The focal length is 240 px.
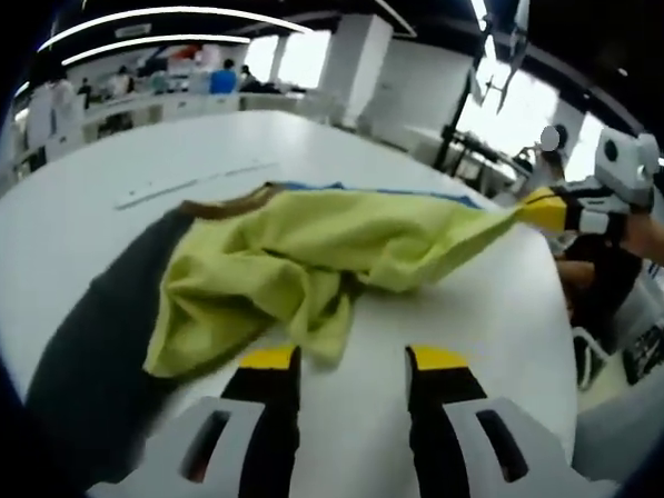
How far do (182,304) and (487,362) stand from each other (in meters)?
0.231

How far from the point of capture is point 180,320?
11.4cm

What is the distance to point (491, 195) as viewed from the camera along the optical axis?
5.479 feet

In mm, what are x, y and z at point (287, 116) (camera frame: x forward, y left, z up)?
(865, 195, 553)

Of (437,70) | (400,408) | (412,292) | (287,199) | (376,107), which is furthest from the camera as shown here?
(376,107)

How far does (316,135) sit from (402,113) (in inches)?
156.28

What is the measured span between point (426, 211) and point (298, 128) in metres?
0.639

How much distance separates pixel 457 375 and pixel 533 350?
0.638ft

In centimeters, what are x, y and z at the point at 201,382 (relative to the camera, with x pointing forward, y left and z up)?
(10.9, 8.0, -8.0)

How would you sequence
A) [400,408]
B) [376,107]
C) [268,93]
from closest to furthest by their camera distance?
1. [400,408]
2. [268,93]
3. [376,107]

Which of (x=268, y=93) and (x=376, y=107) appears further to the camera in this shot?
(x=376, y=107)

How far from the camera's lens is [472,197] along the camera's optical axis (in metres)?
0.517

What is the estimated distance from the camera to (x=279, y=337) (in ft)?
0.488

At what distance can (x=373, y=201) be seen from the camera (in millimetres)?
174

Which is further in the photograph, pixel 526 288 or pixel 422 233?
pixel 526 288

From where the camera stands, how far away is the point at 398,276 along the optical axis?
16.2 centimetres

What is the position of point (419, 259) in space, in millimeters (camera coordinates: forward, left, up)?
(167, -65, -8)

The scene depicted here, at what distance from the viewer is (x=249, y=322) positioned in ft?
0.457

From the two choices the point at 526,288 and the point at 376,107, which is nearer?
the point at 526,288

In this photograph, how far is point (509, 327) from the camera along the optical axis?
18.8 centimetres

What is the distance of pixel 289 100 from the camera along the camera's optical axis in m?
2.183

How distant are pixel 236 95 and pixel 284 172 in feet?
7.002

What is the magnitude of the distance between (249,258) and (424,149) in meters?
2.102
